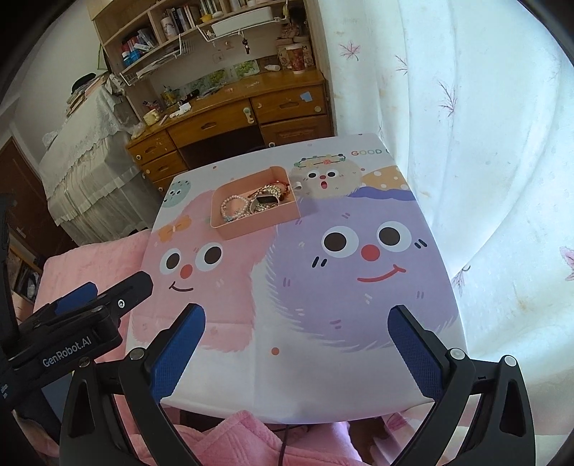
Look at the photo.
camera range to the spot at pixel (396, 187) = 17.2 inches.
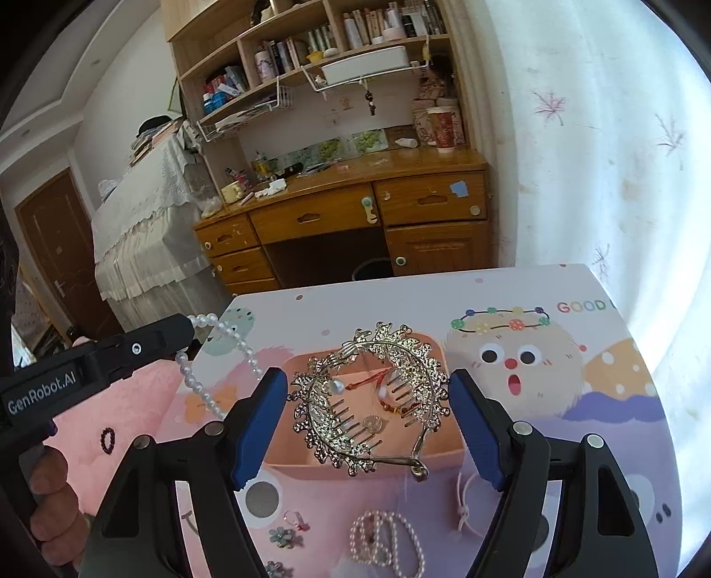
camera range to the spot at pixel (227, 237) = 39.7 inches.
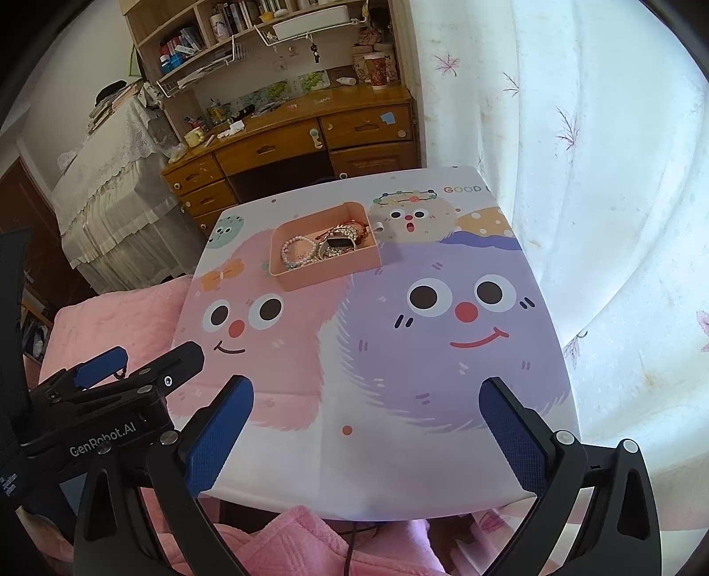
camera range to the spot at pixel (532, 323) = 13.4 inches.
